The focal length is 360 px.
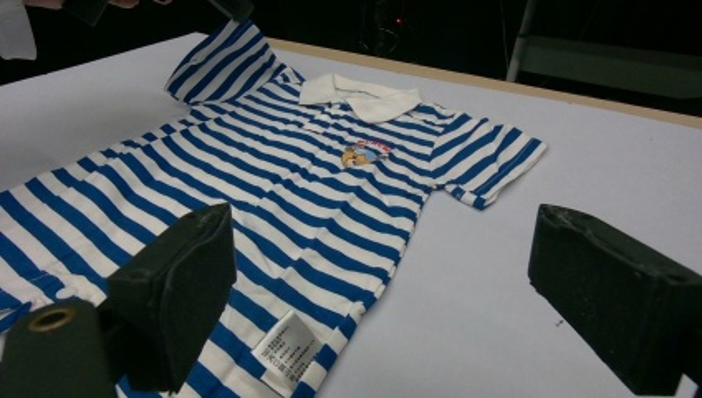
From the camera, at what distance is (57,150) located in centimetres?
32.4

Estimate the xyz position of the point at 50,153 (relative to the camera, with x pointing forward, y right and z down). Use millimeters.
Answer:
(321, -270, -41)

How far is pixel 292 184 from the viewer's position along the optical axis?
275mm

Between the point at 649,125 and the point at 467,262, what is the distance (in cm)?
27.2

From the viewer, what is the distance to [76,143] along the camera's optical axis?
33.4cm

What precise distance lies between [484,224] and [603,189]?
106mm

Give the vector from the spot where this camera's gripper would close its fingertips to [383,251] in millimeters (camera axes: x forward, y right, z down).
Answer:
(108, 11, 26)

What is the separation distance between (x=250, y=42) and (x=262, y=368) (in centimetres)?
35.9

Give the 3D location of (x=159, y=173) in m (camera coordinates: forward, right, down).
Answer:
(0.293, -0.156, -0.021)

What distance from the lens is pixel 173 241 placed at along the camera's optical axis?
70mm

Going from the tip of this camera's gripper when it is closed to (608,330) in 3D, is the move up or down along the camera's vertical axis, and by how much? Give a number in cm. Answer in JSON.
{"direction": "down", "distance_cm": 2.0}

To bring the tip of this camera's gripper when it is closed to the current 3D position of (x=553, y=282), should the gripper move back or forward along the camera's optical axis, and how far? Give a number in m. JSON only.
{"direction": "back", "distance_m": 0.027}

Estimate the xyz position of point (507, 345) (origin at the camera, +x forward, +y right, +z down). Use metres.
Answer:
(0.174, 0.076, 0.071)

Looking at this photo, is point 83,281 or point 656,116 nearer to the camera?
point 83,281

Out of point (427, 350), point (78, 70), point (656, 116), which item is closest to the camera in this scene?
point (427, 350)

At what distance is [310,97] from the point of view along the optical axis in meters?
0.390

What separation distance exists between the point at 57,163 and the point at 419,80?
0.381 metres

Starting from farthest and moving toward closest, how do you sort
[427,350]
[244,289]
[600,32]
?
1. [600,32]
2. [244,289]
3. [427,350]

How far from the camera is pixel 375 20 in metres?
1.878

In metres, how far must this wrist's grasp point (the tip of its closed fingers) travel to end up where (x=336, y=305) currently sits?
0.094

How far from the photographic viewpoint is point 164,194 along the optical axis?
269 millimetres

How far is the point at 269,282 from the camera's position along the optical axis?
0.203 metres

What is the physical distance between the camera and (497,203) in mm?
257

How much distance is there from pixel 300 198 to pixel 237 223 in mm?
48

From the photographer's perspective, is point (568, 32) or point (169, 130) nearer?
point (169, 130)

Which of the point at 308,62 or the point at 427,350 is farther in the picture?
the point at 308,62

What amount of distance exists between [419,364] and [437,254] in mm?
71
